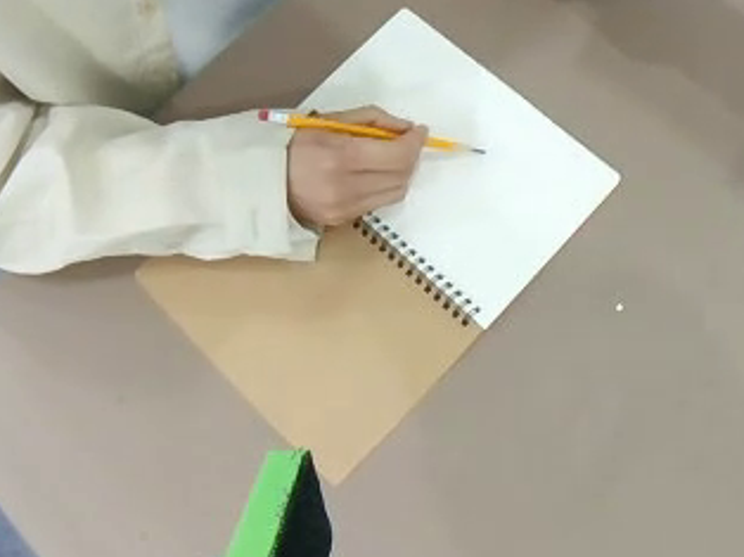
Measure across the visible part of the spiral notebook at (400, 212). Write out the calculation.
Physical size ≈ 28.2 cm
Opposite edges: (232, 384), (518, 93)
Apparent size = √((518 − 232)² + (384 − 93)²) = 408 px
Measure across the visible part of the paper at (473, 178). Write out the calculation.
Physical size ≈ 20.6 cm
Opposite edges: (348, 59), (553, 254)
Apparent size = √((553 − 348)² + (254 − 59)²) = 283 px
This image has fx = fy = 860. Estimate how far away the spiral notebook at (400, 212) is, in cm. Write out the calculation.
Depth = focal length × physical size / apparent size = 860 × 28.2 / 408 = 59.4 cm
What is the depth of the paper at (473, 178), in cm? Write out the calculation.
Depth = focal length × physical size / apparent size = 860 × 20.6 / 283 = 62.6 cm
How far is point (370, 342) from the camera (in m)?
0.554
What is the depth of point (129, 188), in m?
0.525
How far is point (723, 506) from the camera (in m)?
0.511
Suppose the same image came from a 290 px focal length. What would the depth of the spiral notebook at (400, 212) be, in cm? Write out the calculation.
Depth = focal length × physical size / apparent size = 290 × 28.2 / 408 = 20.0 cm
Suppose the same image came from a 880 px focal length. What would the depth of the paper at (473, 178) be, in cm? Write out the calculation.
Depth = focal length × physical size / apparent size = 880 × 20.6 / 283 = 64.1 cm
